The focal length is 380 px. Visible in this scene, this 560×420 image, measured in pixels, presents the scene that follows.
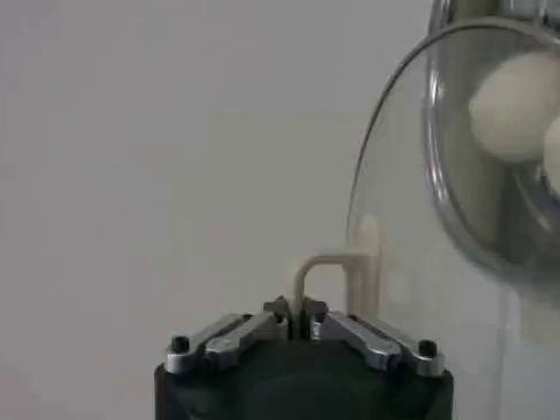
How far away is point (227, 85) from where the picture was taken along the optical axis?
1.685 feet

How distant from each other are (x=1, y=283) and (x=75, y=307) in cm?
11.5

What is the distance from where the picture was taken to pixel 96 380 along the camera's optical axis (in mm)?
559

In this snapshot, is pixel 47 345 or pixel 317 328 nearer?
pixel 317 328

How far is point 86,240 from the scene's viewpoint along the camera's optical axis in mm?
536

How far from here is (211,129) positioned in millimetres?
520

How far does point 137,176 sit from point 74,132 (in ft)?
0.347

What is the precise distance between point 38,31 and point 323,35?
1.277 ft

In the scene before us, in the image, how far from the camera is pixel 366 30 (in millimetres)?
509

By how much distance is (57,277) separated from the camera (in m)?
0.544

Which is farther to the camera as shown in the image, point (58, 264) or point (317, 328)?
point (58, 264)

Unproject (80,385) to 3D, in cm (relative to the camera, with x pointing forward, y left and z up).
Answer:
(56.0, 30.2, -26.5)

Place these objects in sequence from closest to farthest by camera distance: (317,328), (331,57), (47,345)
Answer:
(317,328) < (331,57) < (47,345)

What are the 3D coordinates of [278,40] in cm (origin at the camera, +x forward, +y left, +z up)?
(50.9, 0.2, 23.0)

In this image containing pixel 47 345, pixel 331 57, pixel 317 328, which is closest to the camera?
pixel 317 328

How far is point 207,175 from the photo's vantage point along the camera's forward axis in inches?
20.71

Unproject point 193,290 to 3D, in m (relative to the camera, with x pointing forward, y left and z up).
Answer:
(0.544, 0.126, -0.117)

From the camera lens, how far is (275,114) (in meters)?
0.519

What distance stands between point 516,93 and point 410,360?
221mm

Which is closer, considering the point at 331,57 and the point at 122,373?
the point at 331,57

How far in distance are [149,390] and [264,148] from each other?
39.8cm

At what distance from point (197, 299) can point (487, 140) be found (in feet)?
1.382

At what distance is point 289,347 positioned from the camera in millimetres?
136
